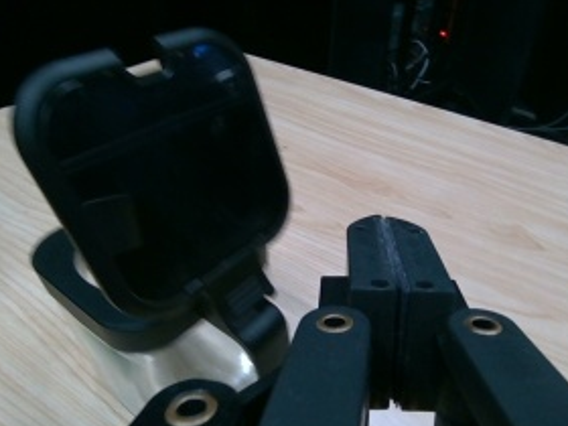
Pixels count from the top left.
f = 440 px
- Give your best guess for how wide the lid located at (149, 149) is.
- About 2.5 inches.
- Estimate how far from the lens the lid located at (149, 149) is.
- About 4.7 inches.
